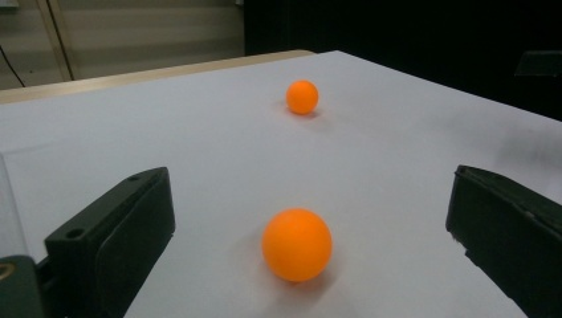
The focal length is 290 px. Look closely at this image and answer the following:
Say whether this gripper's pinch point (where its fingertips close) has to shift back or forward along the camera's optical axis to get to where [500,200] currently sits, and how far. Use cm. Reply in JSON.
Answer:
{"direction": "back", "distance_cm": 4.7}

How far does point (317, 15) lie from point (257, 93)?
3.118ft

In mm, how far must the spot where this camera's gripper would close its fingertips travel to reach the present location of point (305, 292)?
85

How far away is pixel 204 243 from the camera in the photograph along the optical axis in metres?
0.183

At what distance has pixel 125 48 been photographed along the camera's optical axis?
1.367m

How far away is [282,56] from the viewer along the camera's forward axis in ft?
2.190

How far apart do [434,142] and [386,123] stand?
0.059m

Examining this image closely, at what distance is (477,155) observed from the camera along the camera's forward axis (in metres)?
0.318

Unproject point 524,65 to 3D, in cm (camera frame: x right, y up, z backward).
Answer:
(24.7, 9.5, -29.0)

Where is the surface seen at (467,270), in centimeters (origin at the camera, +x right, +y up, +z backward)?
(12.3, -7.4, -18.8)

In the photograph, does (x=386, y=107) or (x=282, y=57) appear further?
(x=282, y=57)

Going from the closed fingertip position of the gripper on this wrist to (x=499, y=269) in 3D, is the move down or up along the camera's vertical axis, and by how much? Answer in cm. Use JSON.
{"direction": "down", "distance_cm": 1.9}

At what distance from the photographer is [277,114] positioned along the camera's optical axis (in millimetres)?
350

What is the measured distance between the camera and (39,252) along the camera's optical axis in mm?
165

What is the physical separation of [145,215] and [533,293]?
0.087 m

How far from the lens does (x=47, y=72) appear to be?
1194mm

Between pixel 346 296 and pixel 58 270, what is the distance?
149mm

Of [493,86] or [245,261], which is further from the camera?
[493,86]

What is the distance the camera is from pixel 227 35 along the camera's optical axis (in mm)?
1735

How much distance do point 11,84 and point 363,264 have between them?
150.5 centimetres

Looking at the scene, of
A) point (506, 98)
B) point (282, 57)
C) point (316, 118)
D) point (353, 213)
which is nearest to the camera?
point (353, 213)

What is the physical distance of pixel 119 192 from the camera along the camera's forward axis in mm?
68

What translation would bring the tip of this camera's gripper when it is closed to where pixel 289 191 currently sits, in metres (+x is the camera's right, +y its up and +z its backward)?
(-0.003, -0.019, -0.121)

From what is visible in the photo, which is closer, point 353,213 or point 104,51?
point 353,213

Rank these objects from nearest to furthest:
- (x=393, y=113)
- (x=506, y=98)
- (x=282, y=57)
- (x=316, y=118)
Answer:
(x=316, y=118) → (x=393, y=113) → (x=282, y=57) → (x=506, y=98)

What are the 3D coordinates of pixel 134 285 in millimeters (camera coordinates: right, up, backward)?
(-34, -29, -66)

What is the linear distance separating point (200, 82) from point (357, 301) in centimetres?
34.4
